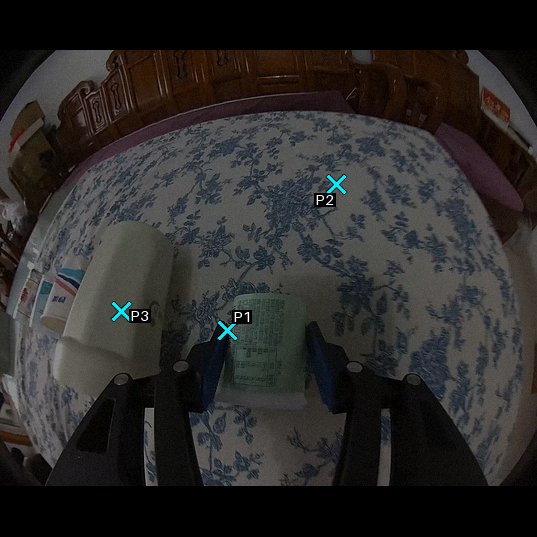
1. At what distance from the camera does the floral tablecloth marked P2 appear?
21.0 cm
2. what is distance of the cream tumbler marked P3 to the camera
10.2 cm
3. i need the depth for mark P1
11.2 cm
